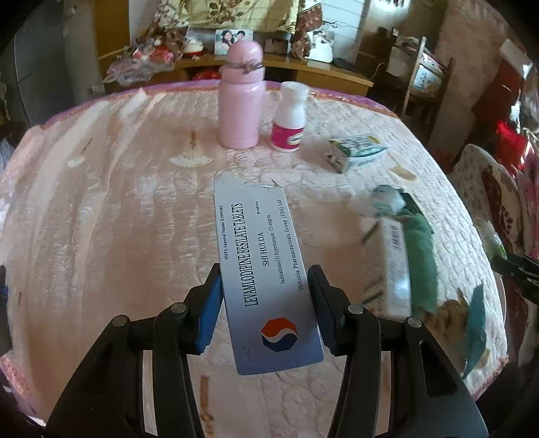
open gripper how much for the tablet box, in cm?
4.4 cm
Estimate depth: the tablet box. I need it in cm.
10.7 cm
Measure the quilted tabletop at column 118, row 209 to the tablet box at column 266, row 270, straight line. I need it in cm.
22.7 cm
Checking: how far is the quilted tabletop from my camera right now, in cm?
22.0 cm
